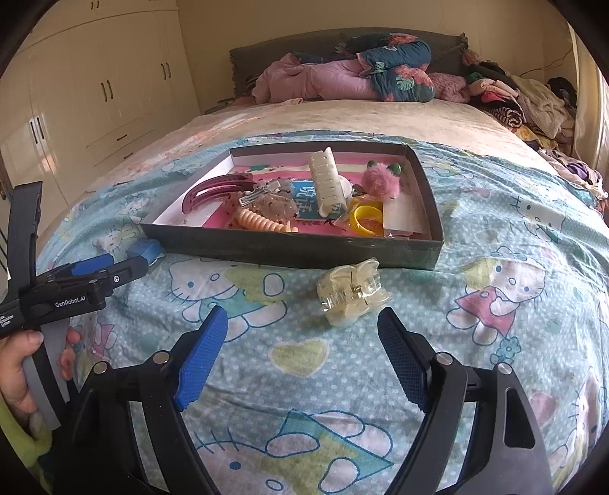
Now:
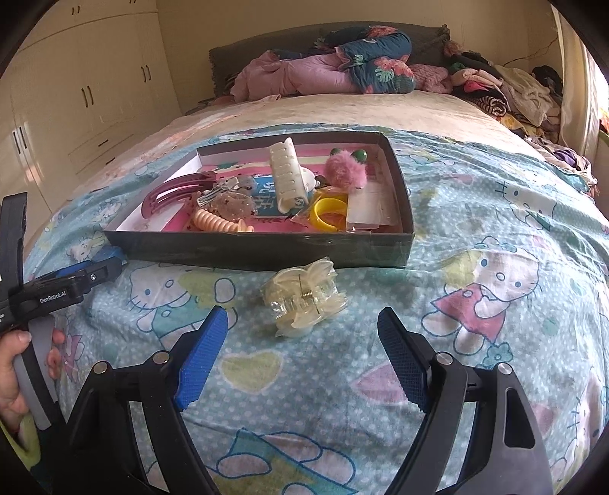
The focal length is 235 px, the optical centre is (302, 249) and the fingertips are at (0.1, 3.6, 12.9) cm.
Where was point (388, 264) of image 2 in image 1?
[419, 266]
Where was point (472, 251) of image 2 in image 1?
[489, 258]
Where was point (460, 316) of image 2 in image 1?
[478, 313]
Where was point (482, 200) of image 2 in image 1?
[498, 213]
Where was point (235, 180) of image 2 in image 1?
[277, 183]
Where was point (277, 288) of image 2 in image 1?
[330, 283]
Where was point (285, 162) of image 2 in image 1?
[326, 170]
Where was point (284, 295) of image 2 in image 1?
[337, 289]
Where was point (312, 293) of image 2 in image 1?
[361, 288]
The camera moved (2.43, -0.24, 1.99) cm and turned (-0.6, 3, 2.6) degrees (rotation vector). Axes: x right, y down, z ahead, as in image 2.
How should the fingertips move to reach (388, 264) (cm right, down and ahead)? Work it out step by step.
Match in image 1: (419, 266)
Lens distortion: too large to triangulate
Depth by eye ≈ 14.2 cm
Right of the camera ≈ 5.5 cm
Down from the camera ≈ 0.9 cm
From the fingertips = (right, down, depth) - fingertips = (5.5, 0.9, 14.2) - (0.1, 3.6, 12.9) = (5.4, -2.7, 1.3) cm
Is that point where the fingertips would close? no
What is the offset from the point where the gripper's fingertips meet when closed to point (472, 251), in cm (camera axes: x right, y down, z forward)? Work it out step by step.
Match in image 1: (489, 258)
Lens distortion: too large to triangulate
Depth by eye ≈ 13.9 cm
Right of the camera ≈ 12.6 cm
Down from the camera ≈ 0.1 cm
From the fingertips = (right, down, depth) - fingertips = (12.6, 0.1, 13.9) - (0.1, 3.6, 12.9) = (12.5, -3.5, 1.0) cm
Is that point where the fingertips would close? no
